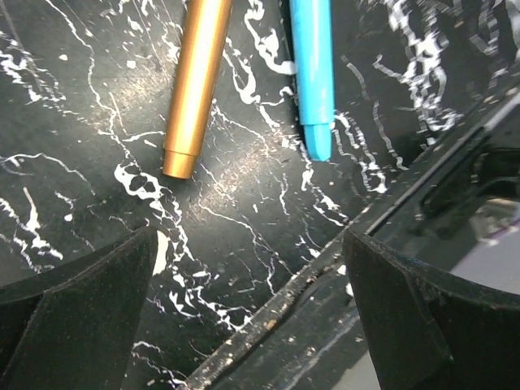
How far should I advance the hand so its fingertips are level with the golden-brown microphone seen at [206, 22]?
6.8 inches.

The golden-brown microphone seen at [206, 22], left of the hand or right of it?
Left.

